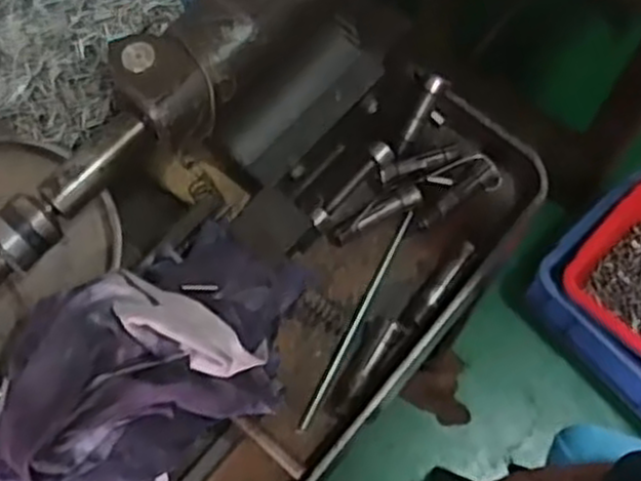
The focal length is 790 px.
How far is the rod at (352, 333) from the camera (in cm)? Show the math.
Edge pixels: (412, 210), (301, 432)
Real size ≈ 19.5 cm
Size in the image = √((412 - 301)² + (432 - 210)²) = 248 px
Depth = focal length × real size / size in the image = 790 × 19.5 / 248 = 62.1 cm
